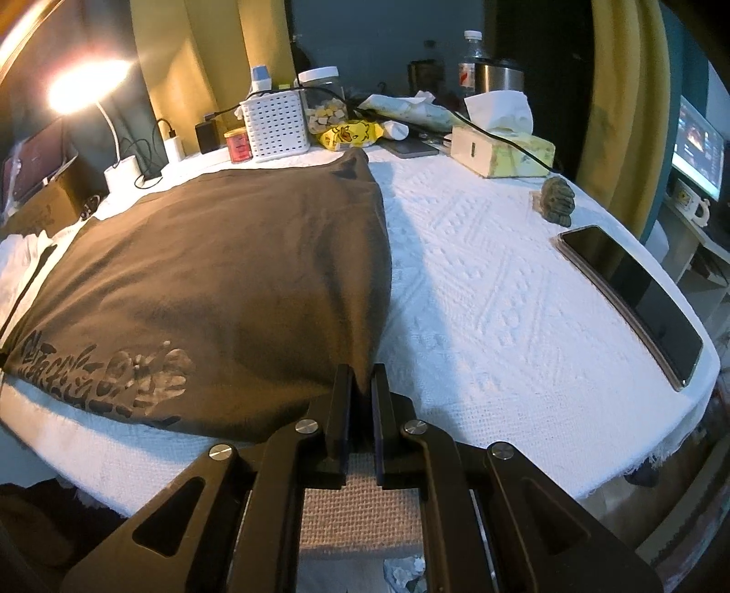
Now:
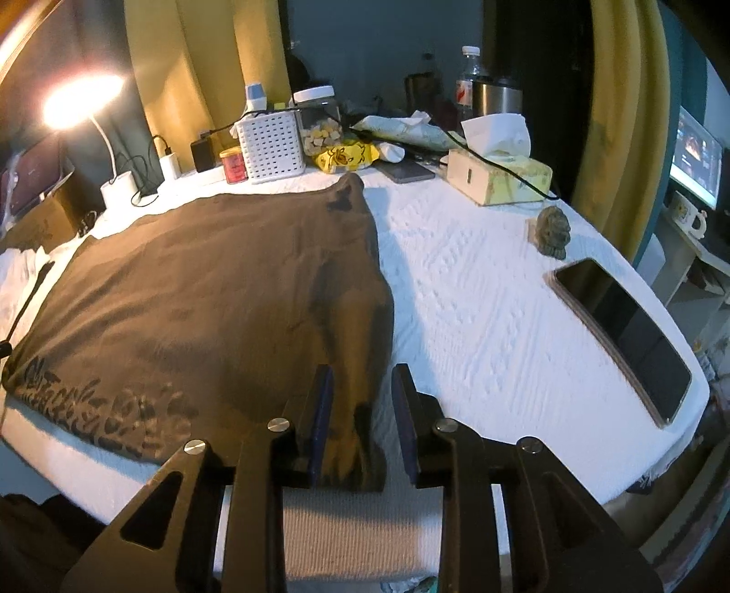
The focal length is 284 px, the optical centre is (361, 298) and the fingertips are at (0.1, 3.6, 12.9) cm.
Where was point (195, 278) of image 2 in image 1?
[198, 243]
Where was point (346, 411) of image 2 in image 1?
[353, 359]
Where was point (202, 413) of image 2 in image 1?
[200, 368]
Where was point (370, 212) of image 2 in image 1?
[375, 181]
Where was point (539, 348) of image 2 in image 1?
[551, 304]
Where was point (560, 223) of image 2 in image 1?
[564, 189]
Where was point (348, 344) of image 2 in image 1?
[353, 295]
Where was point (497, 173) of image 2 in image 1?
[500, 146]
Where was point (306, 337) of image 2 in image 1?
[311, 288]
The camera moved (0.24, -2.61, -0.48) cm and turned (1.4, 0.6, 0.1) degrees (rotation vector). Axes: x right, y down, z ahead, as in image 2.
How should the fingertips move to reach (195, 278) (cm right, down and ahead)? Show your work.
Match in image 1: (198, 243)
Lens distortion: too large to triangulate
Depth ≈ 22.6 cm
Right of the camera ≈ -15.1 cm
Down from the camera ≈ -1.8 cm
From the fingertips = (right, down, depth) - fingertips = (-15.1, -1.8, 22.6) - (0.1, 3.6, 12.9) = (-15.2, -5.4, 9.7) cm
Would closing now pinch that exact spot? no
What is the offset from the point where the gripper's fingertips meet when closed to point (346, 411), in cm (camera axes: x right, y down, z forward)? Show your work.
Match in image 1: (353, 359)
Lens distortion: too large to triangulate
Depth ≈ 13.7 cm
Right of the camera ≈ -0.7 cm
Down from the camera ≈ 5.8 cm
From the fingertips = (right, down, depth) - fingertips = (-0.7, 5.8, 13.7) - (0.1, 3.6, 12.9) = (-0.8, 2.2, 0.8) cm
Would closing now pinch that exact spot? no
